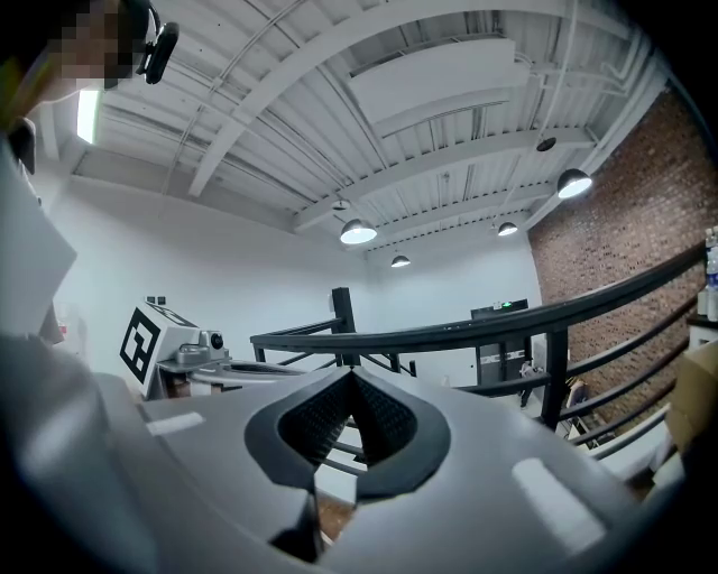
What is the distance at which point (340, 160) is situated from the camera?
2040 mm

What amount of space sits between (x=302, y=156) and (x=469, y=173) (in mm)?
2831

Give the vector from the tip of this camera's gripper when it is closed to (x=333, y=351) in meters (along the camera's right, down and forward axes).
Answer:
(-0.081, 0.238, 0.573)

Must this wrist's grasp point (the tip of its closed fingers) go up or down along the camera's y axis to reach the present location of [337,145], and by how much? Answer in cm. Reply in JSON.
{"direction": "up", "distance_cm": 176.8}

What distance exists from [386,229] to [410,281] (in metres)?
2.226

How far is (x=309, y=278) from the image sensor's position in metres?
3.367

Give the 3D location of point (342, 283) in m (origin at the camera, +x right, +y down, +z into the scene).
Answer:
(-0.316, 0.017, 4.441)

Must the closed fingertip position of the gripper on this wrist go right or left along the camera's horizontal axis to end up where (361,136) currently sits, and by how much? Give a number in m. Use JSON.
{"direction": "right", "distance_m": 0.094}

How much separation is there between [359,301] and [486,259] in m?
4.254

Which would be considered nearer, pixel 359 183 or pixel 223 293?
pixel 223 293

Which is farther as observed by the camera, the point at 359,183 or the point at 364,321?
the point at 364,321

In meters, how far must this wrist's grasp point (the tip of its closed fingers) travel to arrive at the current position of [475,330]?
0.492

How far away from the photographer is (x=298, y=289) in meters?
3.086

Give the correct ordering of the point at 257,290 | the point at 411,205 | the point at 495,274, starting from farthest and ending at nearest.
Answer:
1. the point at 495,274
2. the point at 411,205
3. the point at 257,290

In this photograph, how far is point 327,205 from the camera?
277.8 centimetres

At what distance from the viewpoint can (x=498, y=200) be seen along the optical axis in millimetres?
2995

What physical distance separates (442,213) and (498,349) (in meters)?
4.707

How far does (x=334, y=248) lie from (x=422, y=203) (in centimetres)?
239.4

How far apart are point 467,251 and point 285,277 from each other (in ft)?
17.369

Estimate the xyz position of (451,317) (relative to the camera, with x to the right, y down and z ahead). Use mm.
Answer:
(3160, 1158, 5031)

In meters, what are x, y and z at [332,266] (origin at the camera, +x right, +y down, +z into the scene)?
(-0.548, -0.402, 4.160)

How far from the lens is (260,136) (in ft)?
4.578

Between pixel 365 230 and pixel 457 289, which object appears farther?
pixel 457 289

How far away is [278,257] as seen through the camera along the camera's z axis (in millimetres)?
2776

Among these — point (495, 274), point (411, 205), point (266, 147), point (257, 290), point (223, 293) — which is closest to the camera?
point (266, 147)

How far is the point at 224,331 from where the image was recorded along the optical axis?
183.2 centimetres

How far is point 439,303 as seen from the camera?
521.9 centimetres
